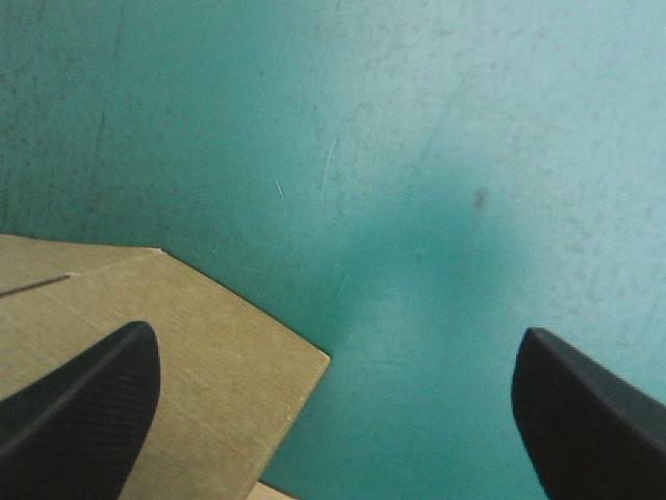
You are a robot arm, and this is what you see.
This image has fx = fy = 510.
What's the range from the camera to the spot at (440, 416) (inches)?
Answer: approx. 9.6in
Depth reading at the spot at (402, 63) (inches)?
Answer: approx. 9.2in
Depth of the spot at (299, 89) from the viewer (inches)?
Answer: approx. 9.6in
